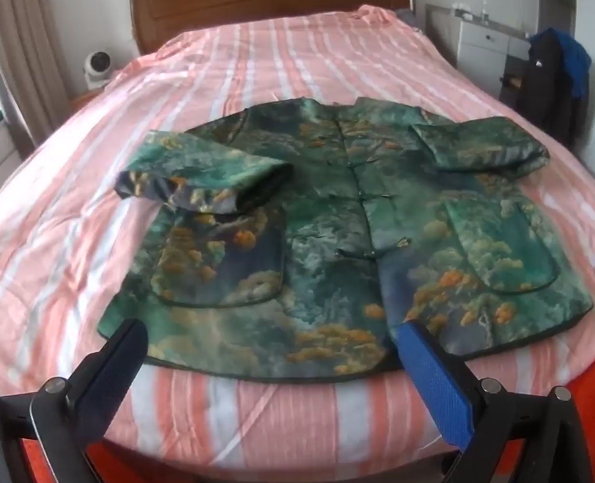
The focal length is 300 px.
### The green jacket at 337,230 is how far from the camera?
34.0 centimeters

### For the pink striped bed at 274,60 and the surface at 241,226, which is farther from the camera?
the pink striped bed at 274,60

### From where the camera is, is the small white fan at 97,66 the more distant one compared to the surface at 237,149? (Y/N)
Y

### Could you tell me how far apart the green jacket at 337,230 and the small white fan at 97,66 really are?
225.8 centimeters

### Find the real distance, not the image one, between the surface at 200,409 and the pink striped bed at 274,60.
125.6 centimeters

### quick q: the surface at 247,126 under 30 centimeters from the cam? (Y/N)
N

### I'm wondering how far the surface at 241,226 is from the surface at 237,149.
19.5 centimeters

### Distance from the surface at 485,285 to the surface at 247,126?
47.0 centimeters

